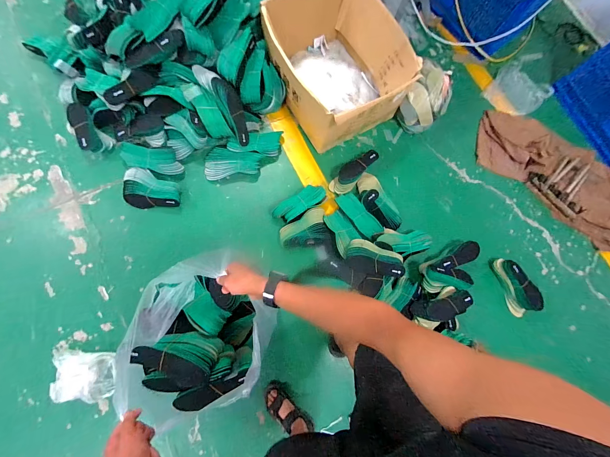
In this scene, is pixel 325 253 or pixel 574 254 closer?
pixel 325 253

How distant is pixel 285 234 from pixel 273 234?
6.8cm

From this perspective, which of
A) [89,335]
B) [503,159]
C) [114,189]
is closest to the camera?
[89,335]

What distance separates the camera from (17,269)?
125.9 centimetres

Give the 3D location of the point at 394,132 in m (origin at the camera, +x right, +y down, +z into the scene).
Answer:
(0.561, -0.599, 1.616)

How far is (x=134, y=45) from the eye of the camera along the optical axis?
1.237 m

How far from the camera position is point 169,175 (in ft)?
4.394

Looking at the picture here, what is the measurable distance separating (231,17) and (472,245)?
5.609 ft

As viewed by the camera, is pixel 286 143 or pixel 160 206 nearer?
pixel 160 206

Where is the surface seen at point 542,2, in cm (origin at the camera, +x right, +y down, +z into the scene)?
(153.7, -146.4, 167.3)

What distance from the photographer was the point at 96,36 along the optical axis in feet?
4.247

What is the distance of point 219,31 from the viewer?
1.238 meters

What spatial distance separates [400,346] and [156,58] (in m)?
1.565

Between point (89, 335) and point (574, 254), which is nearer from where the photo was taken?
point (89, 335)

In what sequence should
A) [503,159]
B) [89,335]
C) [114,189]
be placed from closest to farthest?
[89,335] < [114,189] < [503,159]

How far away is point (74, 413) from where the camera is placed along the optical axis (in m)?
1.186

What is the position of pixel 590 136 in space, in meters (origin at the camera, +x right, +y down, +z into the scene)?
(2.081, -0.669, 1.883)

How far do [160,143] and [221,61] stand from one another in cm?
52.5

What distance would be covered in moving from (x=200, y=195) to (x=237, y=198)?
18.9 cm

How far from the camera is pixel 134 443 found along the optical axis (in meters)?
0.436

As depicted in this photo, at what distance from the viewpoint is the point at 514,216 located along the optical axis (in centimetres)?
153.9

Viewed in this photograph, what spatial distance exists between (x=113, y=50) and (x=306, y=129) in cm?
105.4

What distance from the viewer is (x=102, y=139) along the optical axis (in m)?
1.348
